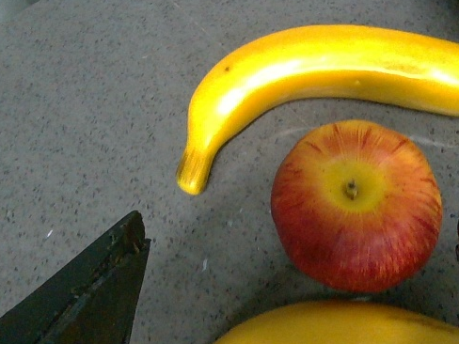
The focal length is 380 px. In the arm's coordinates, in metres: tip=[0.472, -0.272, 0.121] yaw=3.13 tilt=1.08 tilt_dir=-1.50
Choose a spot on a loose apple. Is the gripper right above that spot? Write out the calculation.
Loose apple: pixel (356, 206)
Spot straight below the gripper: (299, 253)
Offset right in the image ≈ 0.022 m
Offset up in the image ≈ 0.016 m
Image right, in the arm's axes = (cos(yaw), sin(yaw)) = (cos(3.13), sin(3.13)) = (-1.000, 0.012)
Image up, in the arm's axes = (-sin(yaw), cos(yaw)) = (-0.012, -1.000)
Move = offset right · image right + offset up · image up = 0.022 · (-1.000, 0.012) + 0.016 · (-0.012, -1.000) = (-0.022, -0.016) m
Goal = tip + move = (0.472, -0.272) + (-0.022, -0.016) = (0.450, -0.288) m
Distance to move = √((-0.022)² + (-0.016)²) = 0.027 m
Lined up (within 0.02 m)? 0.027 ≥ 0.02, so no
